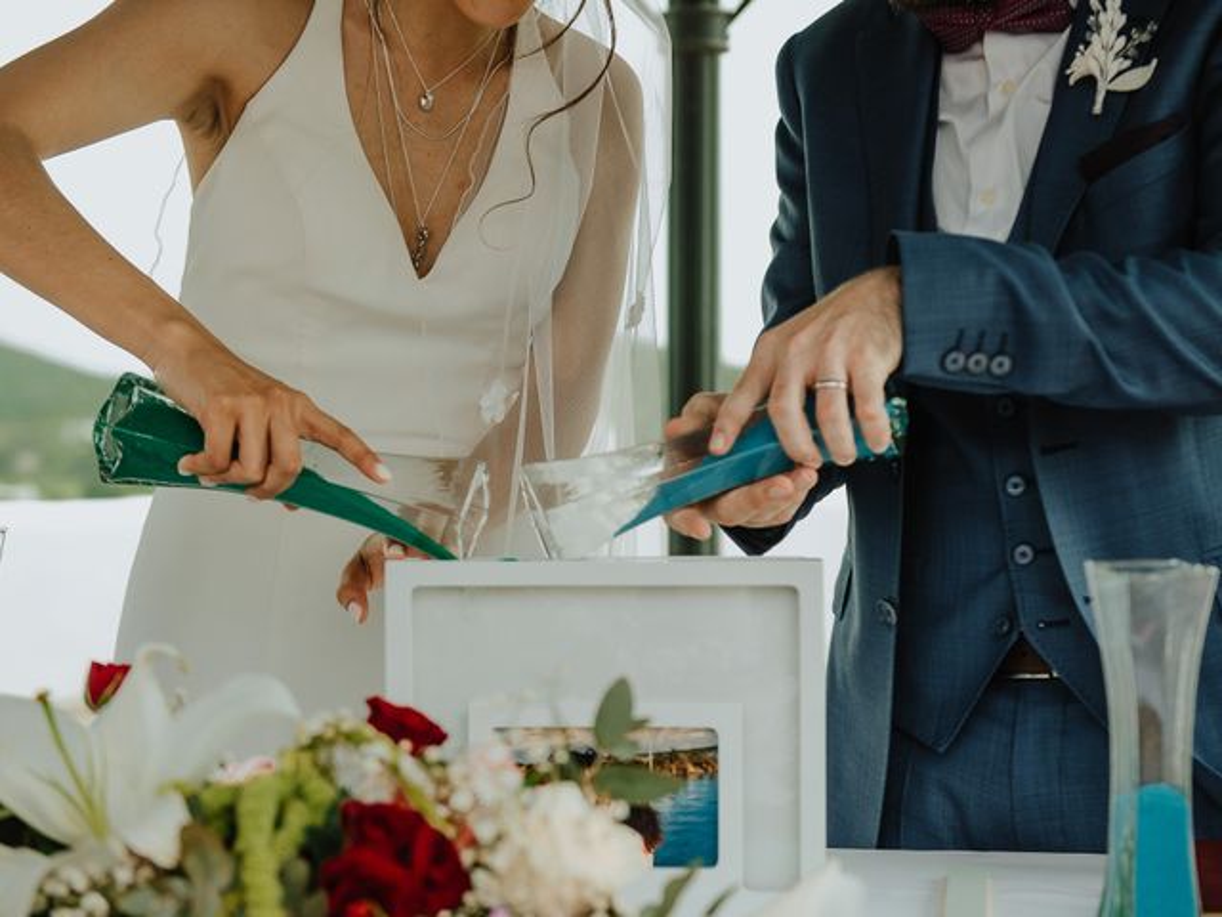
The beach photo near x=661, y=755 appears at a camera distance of 162.1 cm.
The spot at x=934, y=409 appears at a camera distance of 201.3 cm.
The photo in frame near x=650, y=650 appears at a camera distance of 163.8 cm.
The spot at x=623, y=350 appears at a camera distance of 234.7 cm.
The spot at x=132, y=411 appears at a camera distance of 178.7 cm.
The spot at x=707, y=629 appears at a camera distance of 163.2 cm.
